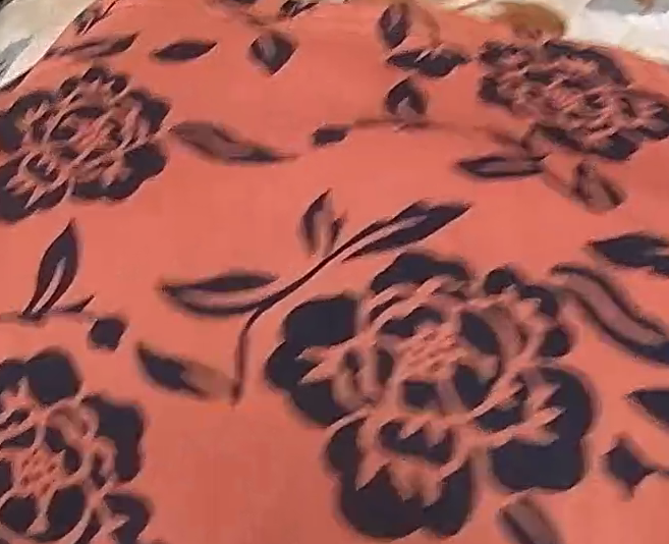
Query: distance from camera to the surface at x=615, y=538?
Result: About 11.4 centimeters.
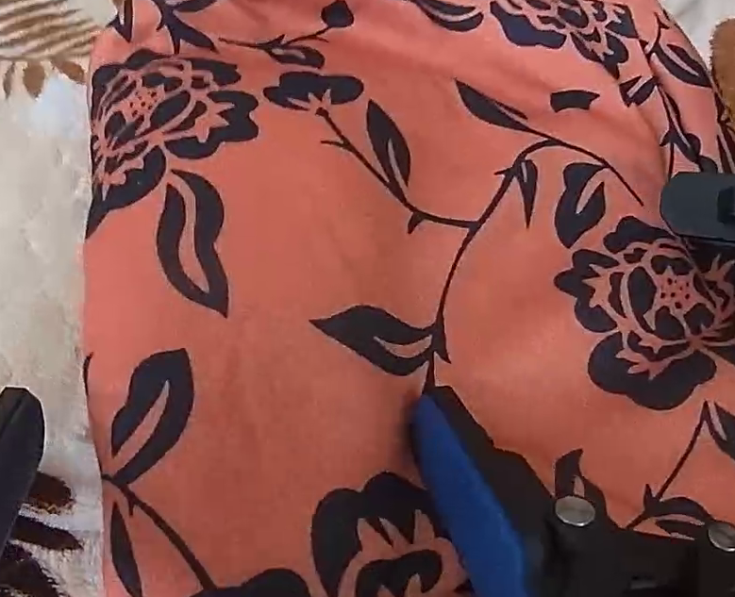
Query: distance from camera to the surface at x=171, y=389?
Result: About 10.3 centimeters.
